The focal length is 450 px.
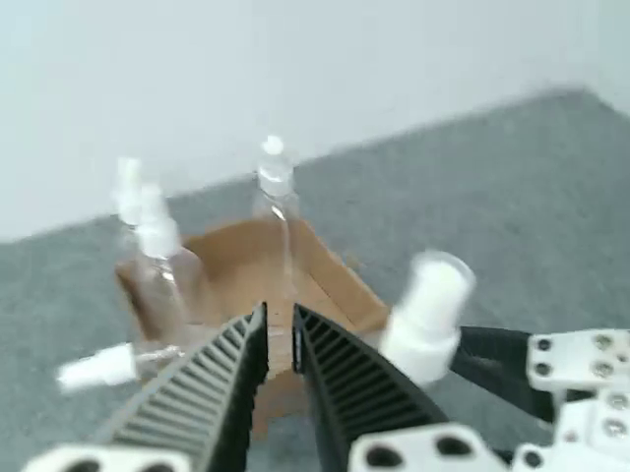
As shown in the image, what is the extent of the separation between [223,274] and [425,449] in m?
0.447

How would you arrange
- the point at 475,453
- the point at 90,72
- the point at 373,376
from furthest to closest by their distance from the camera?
the point at 90,72 > the point at 373,376 > the point at 475,453

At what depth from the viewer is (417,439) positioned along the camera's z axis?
0.077 meters

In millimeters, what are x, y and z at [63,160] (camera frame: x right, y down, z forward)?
(-295, -89, 542)

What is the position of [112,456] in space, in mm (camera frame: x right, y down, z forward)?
(-32, 36, 72)

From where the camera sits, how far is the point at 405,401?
0.092 m

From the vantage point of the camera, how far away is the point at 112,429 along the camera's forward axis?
0.277ft

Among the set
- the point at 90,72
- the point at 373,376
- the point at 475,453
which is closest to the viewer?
the point at 475,453

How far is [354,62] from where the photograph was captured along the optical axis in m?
0.607

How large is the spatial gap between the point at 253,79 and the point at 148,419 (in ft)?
1.777

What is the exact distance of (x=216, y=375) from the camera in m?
0.101

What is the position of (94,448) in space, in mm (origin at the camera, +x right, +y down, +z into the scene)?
(-35, 35, 74)

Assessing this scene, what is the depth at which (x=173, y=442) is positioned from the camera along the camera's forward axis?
82 millimetres

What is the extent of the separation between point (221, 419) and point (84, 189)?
557 millimetres

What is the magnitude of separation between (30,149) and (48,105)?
0.193ft

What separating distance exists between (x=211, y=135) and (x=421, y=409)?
54.2 centimetres

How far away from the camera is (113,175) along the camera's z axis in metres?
0.578

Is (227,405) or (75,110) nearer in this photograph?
(227,405)

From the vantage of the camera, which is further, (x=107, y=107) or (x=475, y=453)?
(x=107, y=107)

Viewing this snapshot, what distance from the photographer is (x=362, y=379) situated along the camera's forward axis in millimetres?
101

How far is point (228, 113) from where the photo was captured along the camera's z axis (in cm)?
57.7

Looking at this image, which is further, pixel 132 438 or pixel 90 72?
pixel 90 72
